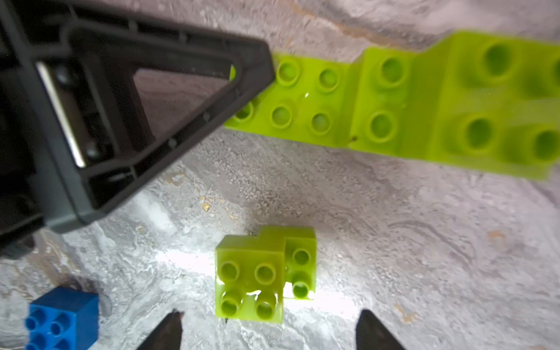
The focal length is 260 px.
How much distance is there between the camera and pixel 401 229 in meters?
0.150

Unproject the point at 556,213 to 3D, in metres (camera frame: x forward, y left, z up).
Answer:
(0.145, -0.145, -0.019)

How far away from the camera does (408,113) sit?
0.084m

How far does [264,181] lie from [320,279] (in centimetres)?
6.4

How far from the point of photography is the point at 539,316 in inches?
5.94

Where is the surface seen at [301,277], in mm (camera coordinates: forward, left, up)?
(131, -10, -48)

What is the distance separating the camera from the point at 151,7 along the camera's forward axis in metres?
0.146

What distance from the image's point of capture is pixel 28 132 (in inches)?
2.71

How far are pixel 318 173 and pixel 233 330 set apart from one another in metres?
0.107

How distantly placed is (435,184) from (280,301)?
0.102 metres

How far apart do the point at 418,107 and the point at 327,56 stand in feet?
0.256

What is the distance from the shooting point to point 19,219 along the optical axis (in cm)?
6.7

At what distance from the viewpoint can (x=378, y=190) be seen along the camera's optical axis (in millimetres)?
149

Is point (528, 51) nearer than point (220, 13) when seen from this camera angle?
Yes

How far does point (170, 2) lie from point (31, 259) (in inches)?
7.13

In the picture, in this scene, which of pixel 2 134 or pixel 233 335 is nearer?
pixel 2 134

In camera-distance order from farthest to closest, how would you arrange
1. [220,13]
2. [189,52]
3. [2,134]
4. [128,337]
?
[128,337] > [220,13] > [189,52] > [2,134]

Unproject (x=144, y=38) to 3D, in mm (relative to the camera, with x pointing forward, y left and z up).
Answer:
(81, 43, 41)

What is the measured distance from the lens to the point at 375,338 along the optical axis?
0.281 ft

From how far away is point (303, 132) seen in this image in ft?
0.357

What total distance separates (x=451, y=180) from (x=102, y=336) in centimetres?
23.7

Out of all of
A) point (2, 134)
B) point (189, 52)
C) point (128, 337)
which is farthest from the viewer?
point (128, 337)

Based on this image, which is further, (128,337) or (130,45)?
(128,337)
